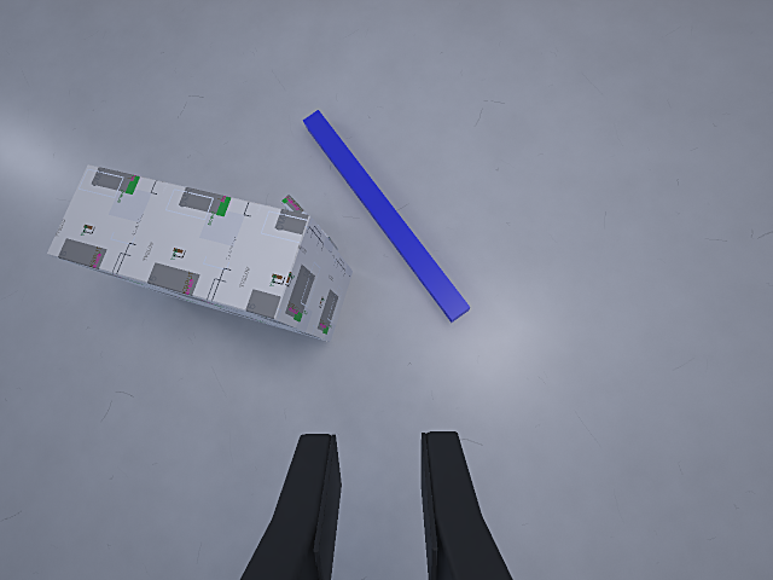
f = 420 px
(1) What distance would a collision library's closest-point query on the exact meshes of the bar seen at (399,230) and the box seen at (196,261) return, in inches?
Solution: about 2 inches
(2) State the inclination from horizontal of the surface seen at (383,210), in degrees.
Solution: about 0°
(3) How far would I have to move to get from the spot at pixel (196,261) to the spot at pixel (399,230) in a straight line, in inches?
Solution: about 7 inches
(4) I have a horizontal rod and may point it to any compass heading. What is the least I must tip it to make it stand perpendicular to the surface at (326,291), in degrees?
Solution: about 0°
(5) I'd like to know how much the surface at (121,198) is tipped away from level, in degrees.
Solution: about 0°
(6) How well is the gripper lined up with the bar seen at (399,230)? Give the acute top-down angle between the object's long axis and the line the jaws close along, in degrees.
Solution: about 57°
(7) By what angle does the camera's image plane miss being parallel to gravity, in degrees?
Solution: about 75°
